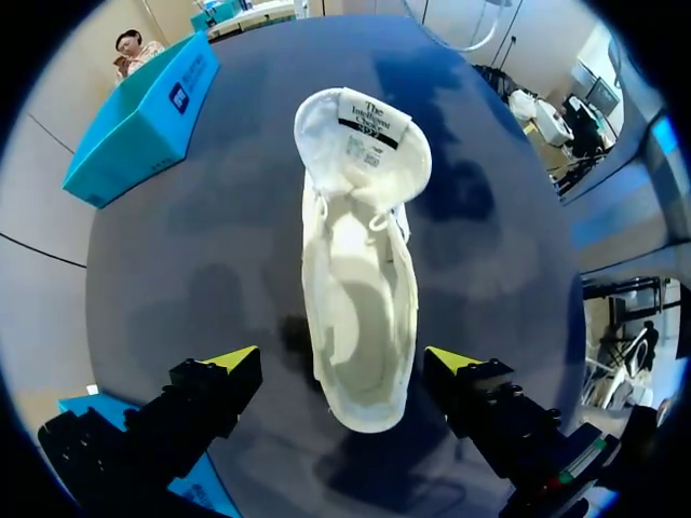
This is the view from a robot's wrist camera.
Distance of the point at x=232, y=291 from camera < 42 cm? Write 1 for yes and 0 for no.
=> 1
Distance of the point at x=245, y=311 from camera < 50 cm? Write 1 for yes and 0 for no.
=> 1
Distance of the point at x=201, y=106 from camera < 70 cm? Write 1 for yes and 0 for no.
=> 1
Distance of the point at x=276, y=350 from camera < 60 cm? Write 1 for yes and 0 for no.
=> 1
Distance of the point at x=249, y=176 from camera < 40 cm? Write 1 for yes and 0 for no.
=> 1
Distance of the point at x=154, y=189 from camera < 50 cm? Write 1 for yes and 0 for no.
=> 1
